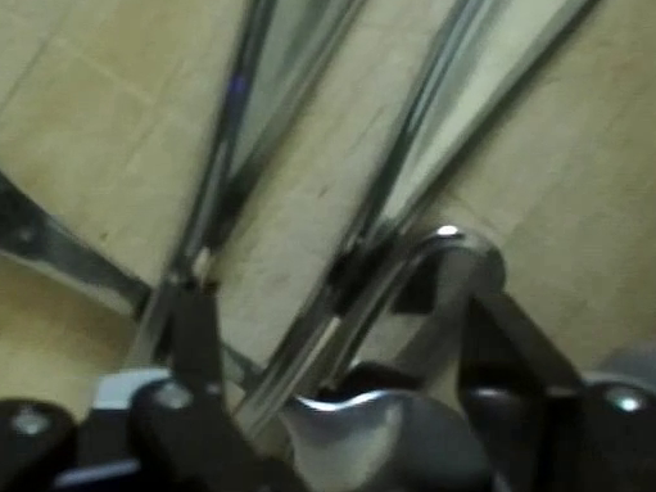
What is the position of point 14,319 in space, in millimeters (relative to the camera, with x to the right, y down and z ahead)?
(-58, 14, 168)

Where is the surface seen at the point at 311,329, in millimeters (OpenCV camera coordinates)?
(-4, 16, 185)

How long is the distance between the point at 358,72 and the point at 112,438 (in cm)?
8.1

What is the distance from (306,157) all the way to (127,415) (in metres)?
0.065

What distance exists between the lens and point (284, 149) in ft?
0.558

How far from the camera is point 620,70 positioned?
18.3 cm

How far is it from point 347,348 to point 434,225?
2.9 centimetres

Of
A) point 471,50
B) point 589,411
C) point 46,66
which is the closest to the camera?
point 589,411

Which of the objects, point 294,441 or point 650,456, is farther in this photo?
point 294,441

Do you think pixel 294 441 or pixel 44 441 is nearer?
pixel 44 441

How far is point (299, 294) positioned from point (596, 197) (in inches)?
2.34

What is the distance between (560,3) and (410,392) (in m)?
0.078

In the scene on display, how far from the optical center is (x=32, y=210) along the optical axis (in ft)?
0.523

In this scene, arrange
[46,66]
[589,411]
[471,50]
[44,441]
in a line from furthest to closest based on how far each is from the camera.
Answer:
[471,50], [46,66], [589,411], [44,441]

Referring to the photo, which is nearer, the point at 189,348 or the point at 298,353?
the point at 189,348

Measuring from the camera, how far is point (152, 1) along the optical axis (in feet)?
0.505

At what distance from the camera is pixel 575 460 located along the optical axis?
13.2 centimetres

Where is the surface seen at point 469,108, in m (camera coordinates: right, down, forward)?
(0.025, -0.025, 0.177)

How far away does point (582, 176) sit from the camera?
18.9 centimetres

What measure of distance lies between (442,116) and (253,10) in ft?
0.132

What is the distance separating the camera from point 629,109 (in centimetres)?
18.6

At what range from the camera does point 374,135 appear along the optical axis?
0.571 feet

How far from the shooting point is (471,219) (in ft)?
0.610
